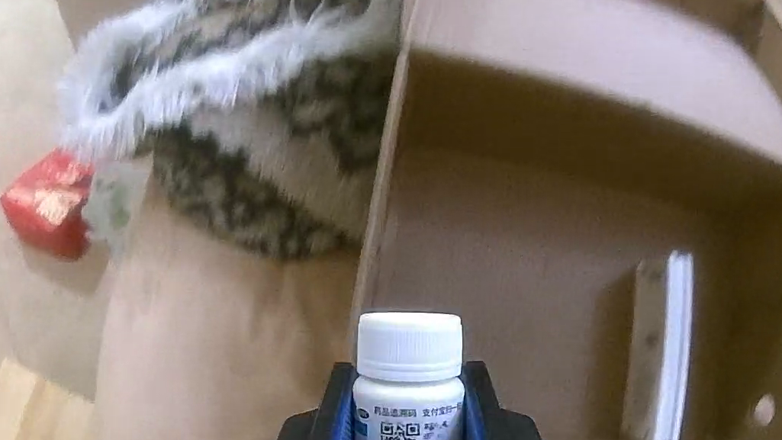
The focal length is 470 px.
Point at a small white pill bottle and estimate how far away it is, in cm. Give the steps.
Location: (410, 404)
Edge pixels: (353, 413), (463, 413)
Apparent size = 463 - 353 = 110 px
Actual size ≈ 2.4 cm
Depth = focal length · actual size / apparent size = 470 · 2.4 / 110 = 10.3 cm
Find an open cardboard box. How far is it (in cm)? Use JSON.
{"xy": [566, 100], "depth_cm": 22.0}
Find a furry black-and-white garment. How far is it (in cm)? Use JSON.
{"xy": [261, 100], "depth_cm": 26.9}
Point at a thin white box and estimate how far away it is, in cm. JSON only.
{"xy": [667, 350], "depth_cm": 24.9}
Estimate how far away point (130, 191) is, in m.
0.625
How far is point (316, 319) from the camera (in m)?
0.290
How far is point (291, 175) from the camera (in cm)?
27.1
